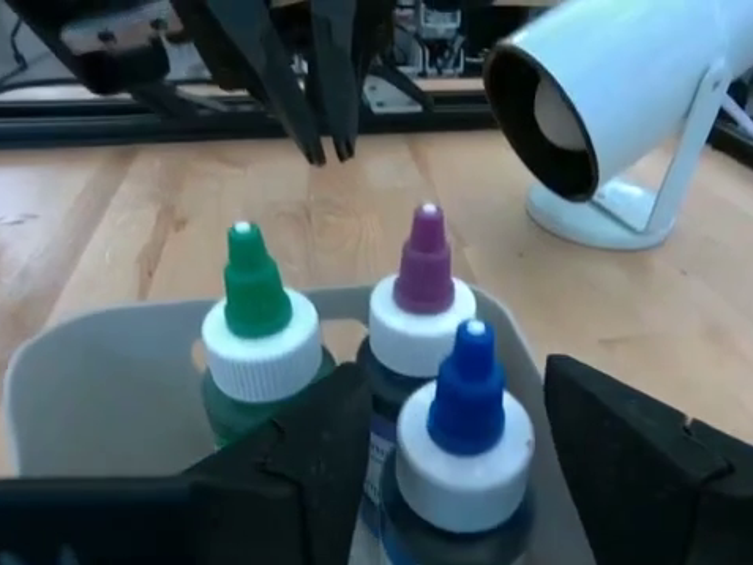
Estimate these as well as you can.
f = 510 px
[request] How far must the end effector travel sideways and vertically to aim directly at the white lamp at (610,76), in inches?
[reply] right 3.6; up 2.5
[request] If I wanted my jaws lined up with the blue-tipped bottle at (457,494), how far would I slide sideways, in inches?
[reply] left 0.1
[request] tcp to the white lamp at (610,76) along the approach axis, how far
I need it in inches.
[reply] 7.3
